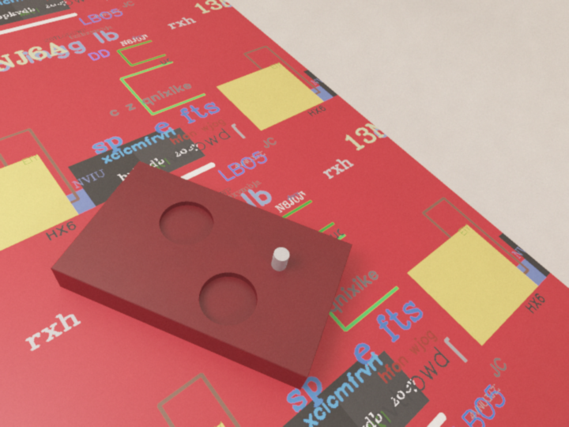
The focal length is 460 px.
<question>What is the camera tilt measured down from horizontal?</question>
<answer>About 52°.</answer>
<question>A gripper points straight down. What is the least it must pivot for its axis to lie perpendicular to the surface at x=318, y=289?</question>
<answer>About 0°.</answer>
